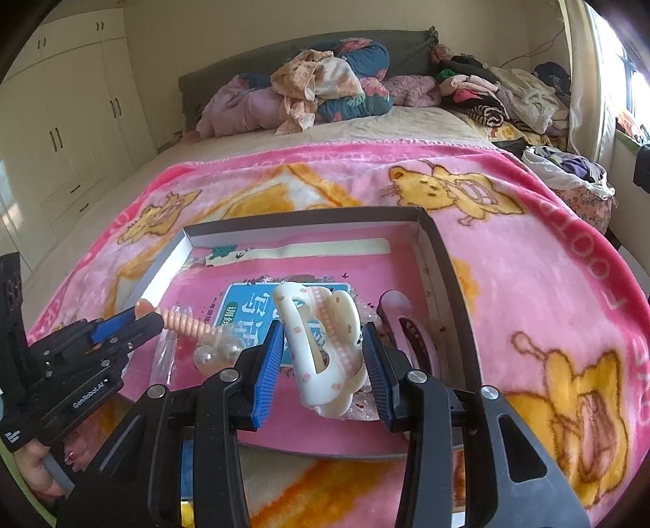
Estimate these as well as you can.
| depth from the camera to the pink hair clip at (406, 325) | 16.0 centimeters |
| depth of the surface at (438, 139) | 60.2 centimeters |
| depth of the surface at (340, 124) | 86.4 centimeters |
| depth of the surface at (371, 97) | 86.8 centimeters |
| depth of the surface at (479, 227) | 26.5 centimeters |
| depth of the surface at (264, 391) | 7.6 centimeters |
